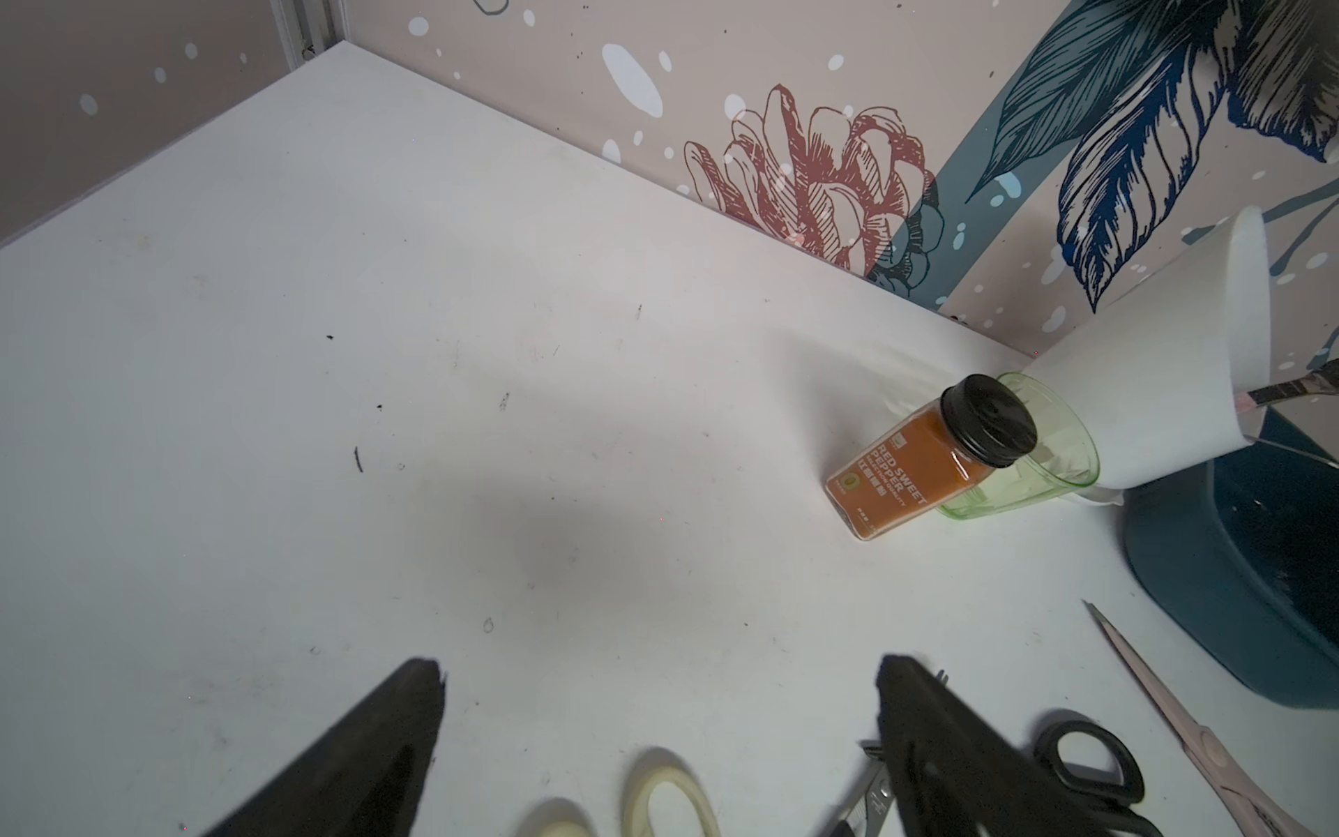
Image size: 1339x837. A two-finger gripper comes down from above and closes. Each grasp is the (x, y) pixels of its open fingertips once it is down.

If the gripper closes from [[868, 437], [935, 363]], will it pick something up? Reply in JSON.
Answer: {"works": false, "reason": "slips"}

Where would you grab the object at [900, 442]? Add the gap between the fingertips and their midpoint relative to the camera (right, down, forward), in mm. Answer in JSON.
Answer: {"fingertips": [[908, 391], [996, 501]], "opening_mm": 66, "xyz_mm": [152, 17, 248]}

